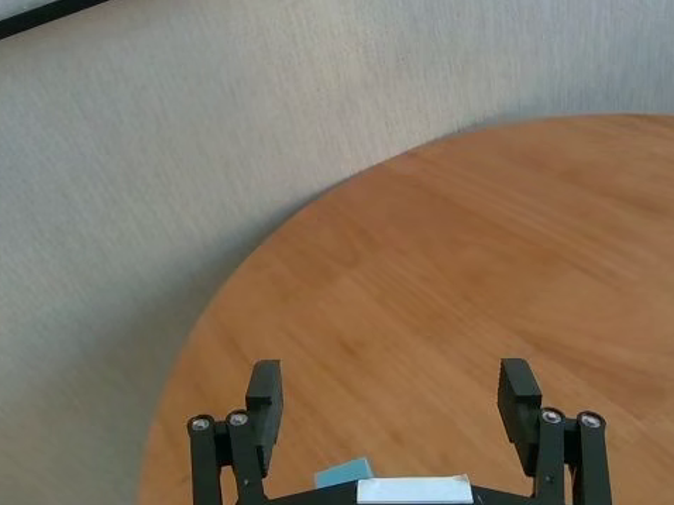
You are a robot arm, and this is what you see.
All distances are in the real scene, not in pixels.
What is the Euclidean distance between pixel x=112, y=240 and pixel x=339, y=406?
Approximately 0.290 m

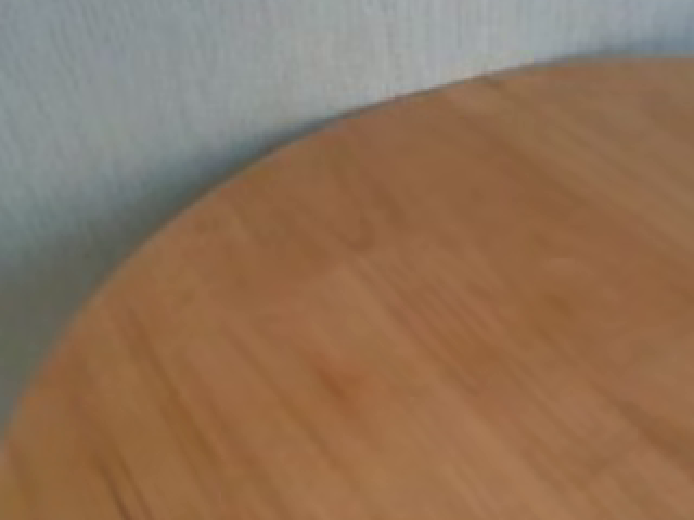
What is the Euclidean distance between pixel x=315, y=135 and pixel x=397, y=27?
Approximately 0.077 m

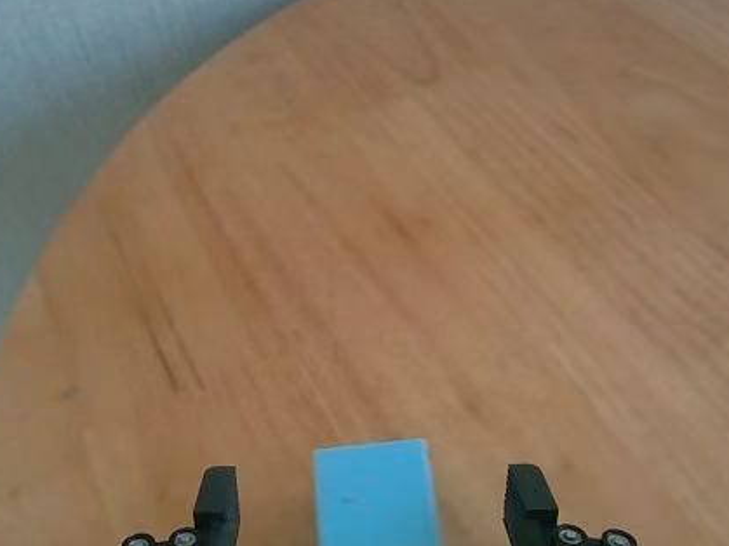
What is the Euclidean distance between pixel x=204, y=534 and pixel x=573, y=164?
Approximately 0.210 m

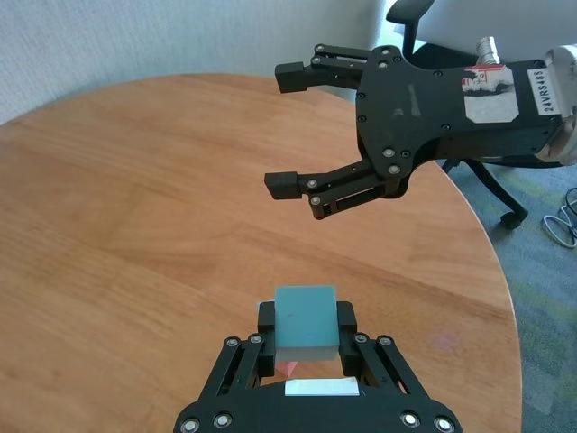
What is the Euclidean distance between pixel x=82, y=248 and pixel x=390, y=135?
Approximately 0.280 m

